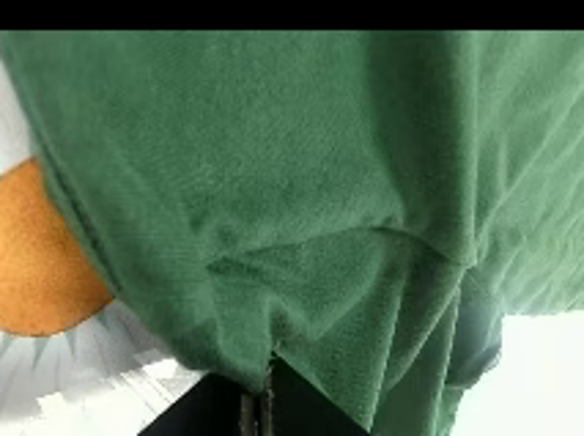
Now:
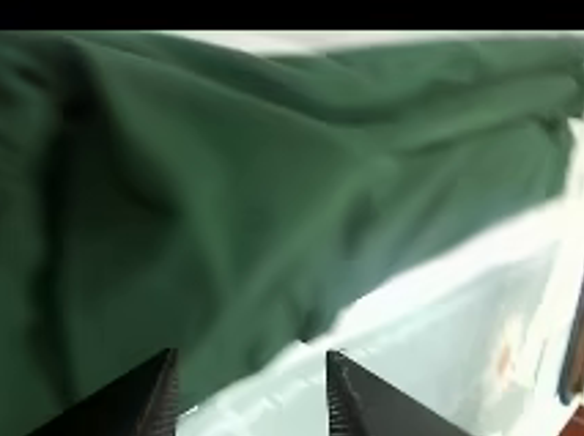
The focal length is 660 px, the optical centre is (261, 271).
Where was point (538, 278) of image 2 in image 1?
out of view
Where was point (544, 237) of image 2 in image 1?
out of view
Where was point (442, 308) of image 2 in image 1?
out of view
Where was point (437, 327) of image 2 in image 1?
out of view
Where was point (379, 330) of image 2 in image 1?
out of view
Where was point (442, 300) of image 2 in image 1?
out of view
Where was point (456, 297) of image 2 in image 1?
out of view
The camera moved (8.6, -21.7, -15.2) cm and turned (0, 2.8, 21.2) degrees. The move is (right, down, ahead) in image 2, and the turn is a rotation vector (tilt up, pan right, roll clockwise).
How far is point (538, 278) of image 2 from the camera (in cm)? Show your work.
In image 1: out of view, so can't triangulate
Depth by eye ≈ 78.2 cm
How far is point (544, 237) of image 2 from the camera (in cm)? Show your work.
In image 1: out of view, so can't triangulate
Depth by eye ≈ 74.5 cm
